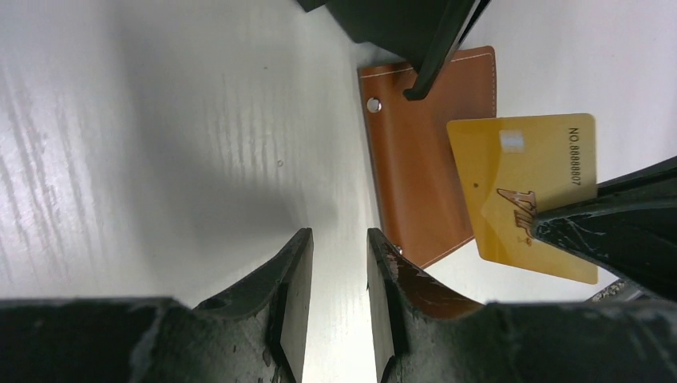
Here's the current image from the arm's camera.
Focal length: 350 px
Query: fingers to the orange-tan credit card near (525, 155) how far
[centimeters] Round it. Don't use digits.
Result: eight centimetres
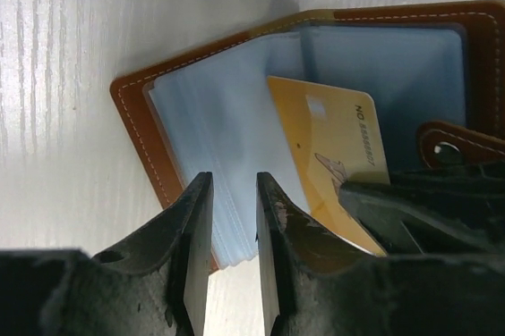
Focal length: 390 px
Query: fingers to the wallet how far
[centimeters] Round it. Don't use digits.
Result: eight centimetres
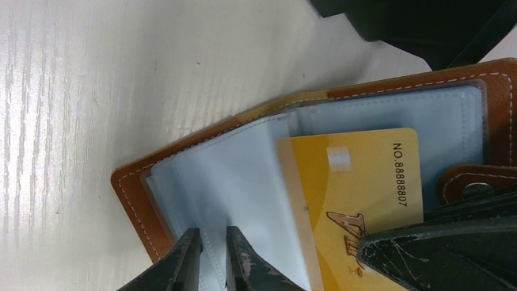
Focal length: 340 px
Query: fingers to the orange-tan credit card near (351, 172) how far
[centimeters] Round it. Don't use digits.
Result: six centimetres
